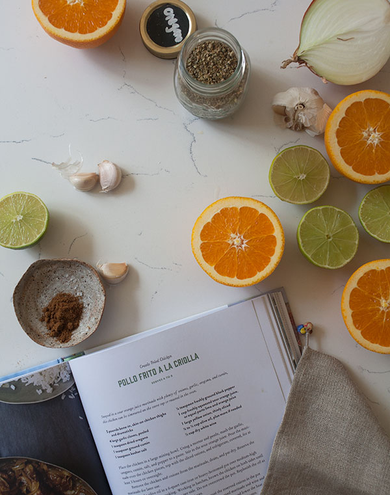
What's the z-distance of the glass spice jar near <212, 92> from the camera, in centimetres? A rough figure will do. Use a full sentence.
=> The range from the camera to the glass spice jar near <212, 92> is 56 cm.
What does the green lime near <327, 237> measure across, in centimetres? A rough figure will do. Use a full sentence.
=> From the image, the width of the green lime near <327, 237> is estimated at 5 cm.
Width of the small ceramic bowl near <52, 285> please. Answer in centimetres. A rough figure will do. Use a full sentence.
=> In reality, the small ceramic bowl near <52, 285> is 8 cm wide.
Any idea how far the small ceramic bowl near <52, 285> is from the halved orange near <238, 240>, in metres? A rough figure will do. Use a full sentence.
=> The distance of the small ceramic bowl near <52, 285> from the halved orange near <238, 240> is about 0.16 m.
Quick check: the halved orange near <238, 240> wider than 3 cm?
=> Yes.
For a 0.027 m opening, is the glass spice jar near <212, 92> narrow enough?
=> No.
